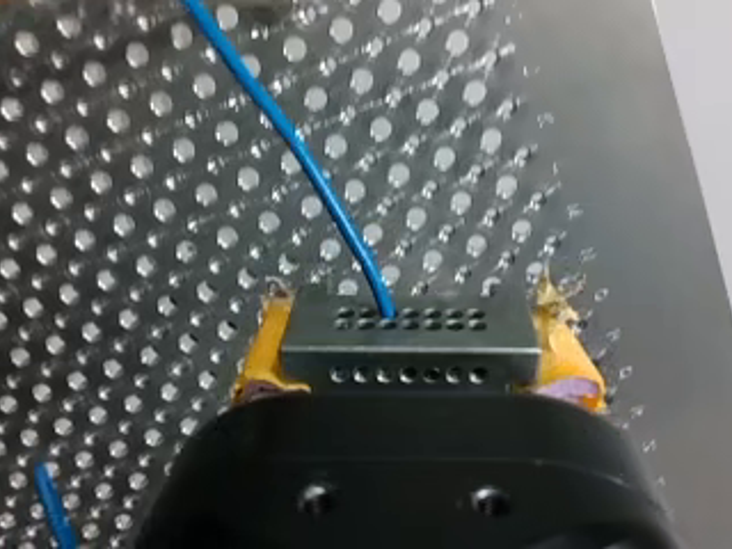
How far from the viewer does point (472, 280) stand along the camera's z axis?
0.296 metres

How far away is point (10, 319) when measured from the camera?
329mm

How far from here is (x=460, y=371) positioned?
111 mm

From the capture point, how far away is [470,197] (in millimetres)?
283

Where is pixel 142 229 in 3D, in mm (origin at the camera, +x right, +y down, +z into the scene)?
(-97, -19, 306)

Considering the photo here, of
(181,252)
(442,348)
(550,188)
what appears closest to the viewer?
(442,348)

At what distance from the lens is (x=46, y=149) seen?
29.9cm

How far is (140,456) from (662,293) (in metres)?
0.259

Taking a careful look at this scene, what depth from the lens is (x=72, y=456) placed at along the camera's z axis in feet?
1.152

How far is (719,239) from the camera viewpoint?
0.282 metres

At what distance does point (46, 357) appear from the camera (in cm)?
33.4

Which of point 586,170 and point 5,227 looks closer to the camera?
point 586,170

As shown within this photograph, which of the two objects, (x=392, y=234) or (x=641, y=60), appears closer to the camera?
(x=641, y=60)

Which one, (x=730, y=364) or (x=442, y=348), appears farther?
(x=730, y=364)

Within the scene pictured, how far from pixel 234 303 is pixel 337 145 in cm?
8.7

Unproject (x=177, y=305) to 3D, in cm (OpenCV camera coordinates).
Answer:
(-8.5, 1.4, 31.7)

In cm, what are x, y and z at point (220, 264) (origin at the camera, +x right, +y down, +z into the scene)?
(-6.4, -0.5, 30.9)

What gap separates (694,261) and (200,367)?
8.87 inches

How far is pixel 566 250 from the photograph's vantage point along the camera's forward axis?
286 millimetres

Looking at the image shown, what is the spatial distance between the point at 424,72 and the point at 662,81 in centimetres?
9.2

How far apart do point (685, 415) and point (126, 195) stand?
0.875 ft

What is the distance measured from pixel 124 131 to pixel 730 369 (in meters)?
0.280

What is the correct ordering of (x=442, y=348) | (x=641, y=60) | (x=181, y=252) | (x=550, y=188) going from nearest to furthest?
(x=442, y=348) < (x=641, y=60) < (x=550, y=188) < (x=181, y=252)
